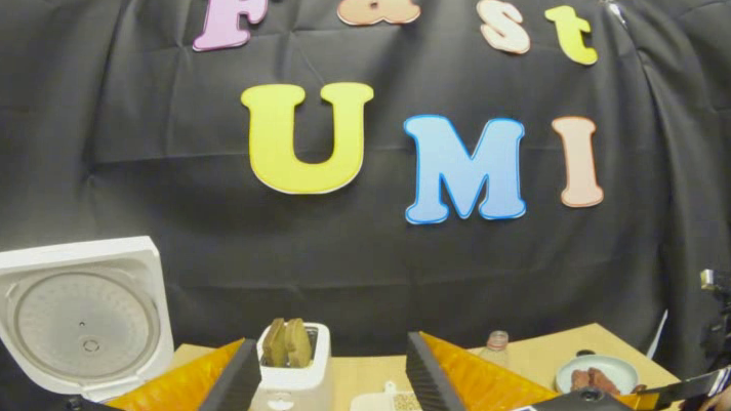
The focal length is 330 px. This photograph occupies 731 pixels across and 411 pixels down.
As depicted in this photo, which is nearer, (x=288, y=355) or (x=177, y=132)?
(x=288, y=355)

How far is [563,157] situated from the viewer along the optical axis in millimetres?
864

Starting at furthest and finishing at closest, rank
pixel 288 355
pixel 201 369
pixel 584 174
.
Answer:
pixel 584 174
pixel 288 355
pixel 201 369

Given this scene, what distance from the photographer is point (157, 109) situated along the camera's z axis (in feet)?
2.539

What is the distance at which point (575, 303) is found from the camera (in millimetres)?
880

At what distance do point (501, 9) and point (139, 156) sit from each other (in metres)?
1.250

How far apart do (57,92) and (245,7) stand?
0.648m

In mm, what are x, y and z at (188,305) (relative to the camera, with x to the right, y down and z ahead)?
(-508, 338, 809)

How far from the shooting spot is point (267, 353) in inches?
19.87

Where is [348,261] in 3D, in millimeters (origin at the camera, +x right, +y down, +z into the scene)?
(-45, 170, 856)

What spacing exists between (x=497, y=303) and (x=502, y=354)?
1.610 ft

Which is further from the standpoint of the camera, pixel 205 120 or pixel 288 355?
pixel 205 120

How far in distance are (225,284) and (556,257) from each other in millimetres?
981

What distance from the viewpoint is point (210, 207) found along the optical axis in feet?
2.649

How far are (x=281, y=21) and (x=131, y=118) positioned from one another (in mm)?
563

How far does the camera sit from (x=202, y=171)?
80.0cm

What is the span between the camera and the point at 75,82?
24.23 inches

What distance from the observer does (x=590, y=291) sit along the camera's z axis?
0.881 metres

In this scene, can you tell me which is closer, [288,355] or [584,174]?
[288,355]

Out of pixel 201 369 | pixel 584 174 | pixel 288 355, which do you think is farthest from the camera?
pixel 584 174

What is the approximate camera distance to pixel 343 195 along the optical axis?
2.777 feet

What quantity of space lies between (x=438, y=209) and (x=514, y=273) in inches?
12.71

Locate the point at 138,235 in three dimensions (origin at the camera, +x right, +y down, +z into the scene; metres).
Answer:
(-0.652, 0.102, 0.779)
